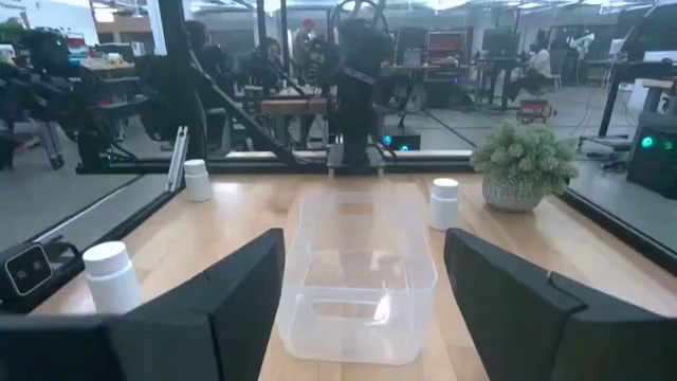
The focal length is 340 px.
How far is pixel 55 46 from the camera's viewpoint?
0.678m

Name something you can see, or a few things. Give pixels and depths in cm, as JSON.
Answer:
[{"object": "plant", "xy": [525, 162], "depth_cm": 49.9}, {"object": "basket", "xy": [360, 269], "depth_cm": 42.5}]

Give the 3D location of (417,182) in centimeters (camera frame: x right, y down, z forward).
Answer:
(16.2, -1.4, 70.6)

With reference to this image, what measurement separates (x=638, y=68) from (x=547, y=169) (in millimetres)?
4449

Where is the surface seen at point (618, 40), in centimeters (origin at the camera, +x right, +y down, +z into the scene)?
(326.5, -173.5, 395.8)

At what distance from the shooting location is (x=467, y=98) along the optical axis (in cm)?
498.9

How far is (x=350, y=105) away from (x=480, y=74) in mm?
4877

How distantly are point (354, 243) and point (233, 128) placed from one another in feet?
1.576

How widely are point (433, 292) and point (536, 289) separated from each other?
0.214 m

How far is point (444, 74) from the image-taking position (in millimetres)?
4952

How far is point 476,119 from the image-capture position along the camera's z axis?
503.0 centimetres

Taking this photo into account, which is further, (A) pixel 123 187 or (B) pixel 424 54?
(B) pixel 424 54

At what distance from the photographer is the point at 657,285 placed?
0.385 meters

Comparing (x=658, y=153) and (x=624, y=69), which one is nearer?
(x=658, y=153)

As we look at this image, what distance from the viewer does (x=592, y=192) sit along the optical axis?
120.55 inches

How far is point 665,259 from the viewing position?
416 millimetres

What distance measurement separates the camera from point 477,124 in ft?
15.940

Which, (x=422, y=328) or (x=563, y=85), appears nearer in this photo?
(x=422, y=328)
